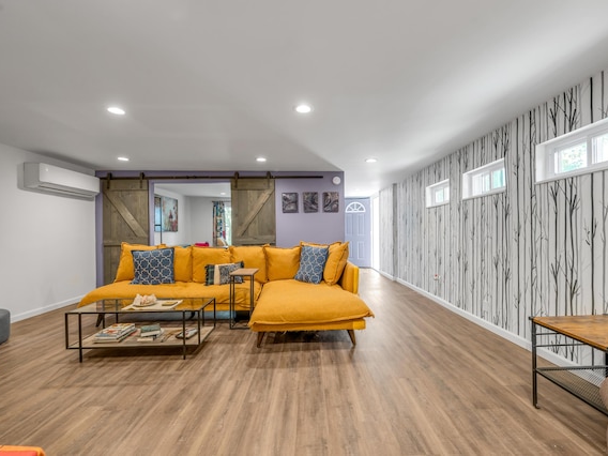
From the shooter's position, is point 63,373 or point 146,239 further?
point 146,239

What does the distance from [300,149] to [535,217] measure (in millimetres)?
2875

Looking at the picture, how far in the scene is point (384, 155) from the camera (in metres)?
4.46

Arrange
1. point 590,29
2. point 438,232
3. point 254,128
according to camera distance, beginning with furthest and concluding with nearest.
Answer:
point 438,232 → point 254,128 → point 590,29

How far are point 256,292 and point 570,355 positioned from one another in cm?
312

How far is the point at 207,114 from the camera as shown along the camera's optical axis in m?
2.94

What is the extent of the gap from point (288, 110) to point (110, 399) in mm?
2704

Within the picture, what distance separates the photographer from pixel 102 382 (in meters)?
2.32

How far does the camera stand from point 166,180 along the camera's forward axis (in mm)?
5597

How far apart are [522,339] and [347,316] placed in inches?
68.0

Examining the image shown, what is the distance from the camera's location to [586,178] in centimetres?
218

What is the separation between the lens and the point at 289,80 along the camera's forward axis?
2.25 m

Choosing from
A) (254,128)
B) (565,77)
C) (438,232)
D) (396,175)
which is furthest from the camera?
(396,175)

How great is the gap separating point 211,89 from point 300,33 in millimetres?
1018

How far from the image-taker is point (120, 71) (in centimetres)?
216

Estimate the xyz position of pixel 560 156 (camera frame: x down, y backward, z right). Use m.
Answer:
(-0.63, -2.54, 2.29)

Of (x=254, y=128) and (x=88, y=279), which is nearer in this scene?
(x=254, y=128)

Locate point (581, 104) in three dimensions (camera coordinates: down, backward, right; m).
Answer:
(-0.97, -2.22, 2.17)

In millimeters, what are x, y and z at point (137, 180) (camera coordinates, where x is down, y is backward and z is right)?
(-875, -5530, -3050)

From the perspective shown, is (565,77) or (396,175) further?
(396,175)

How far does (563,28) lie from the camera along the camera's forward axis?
1.61m

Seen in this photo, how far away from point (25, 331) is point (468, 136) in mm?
5759

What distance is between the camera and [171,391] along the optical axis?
2.16m
